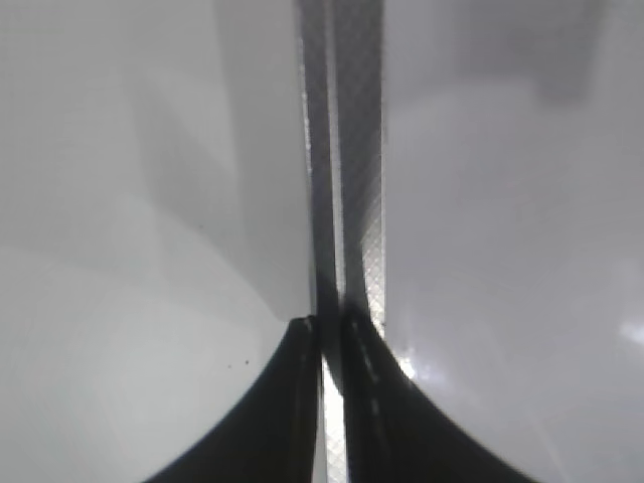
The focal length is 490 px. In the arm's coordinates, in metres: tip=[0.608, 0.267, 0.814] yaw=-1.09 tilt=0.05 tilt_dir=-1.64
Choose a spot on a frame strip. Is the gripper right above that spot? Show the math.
Frame strip: pixel (357, 150)
Going straight down, the gripper lands at: (331, 345)
Error right in the picture ≈ 0.004 m
Error up in the picture ≈ 0.052 m
Picture right, in the arm's axes = (cos(yaw), sin(yaw)) = (cos(-1.09), sin(-1.09)) = (0.462, -0.887)
Picture up, in the arm's axes = (-sin(yaw), cos(yaw)) = (0.887, 0.462)
Move = error right * picture right + error up * picture up = 0.004 * (0.462, -0.887) + 0.052 * (0.887, 0.462) = (0.048, 0.020) m
Goal = tip + move = (0.608, 0.267) + (0.048, 0.020) = (0.656, 0.287) m
Length of the move = sqrt(0.048^2 + 0.020^2) = 0.052 m
Lined up (within 0.02 m)? 0.052 >= 0.02, so no
